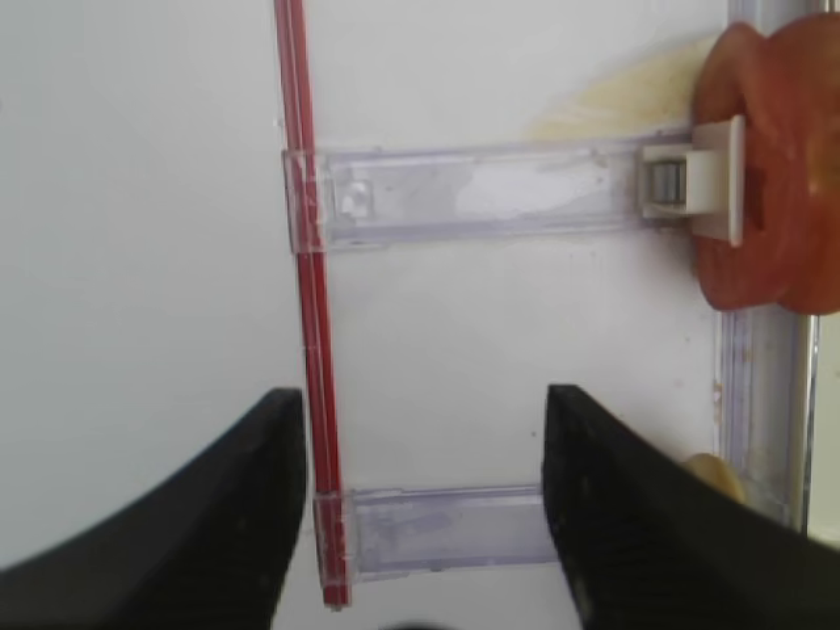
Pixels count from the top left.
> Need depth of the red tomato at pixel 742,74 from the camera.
19.8 cm or so.
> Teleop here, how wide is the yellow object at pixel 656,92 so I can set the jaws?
Somewhere near 2.4 cm.
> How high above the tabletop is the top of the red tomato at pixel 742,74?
It reaches 6.2 cm.
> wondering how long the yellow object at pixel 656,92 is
It's about 6.4 cm long.
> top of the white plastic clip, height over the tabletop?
Its top is 5.4 cm up.
